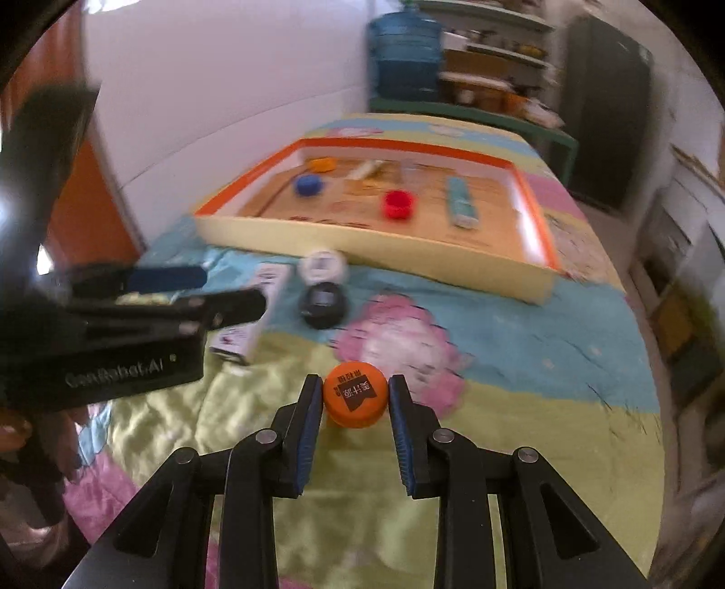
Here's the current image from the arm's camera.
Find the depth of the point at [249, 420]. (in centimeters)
12.9 centimeters.
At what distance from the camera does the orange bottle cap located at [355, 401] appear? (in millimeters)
114 millimeters.
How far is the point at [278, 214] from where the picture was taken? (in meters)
0.253 meters.
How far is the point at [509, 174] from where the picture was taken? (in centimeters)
28.7 centimeters.
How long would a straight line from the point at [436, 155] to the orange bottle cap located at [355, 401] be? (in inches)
13.0 inches.
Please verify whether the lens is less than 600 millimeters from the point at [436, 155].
Yes.
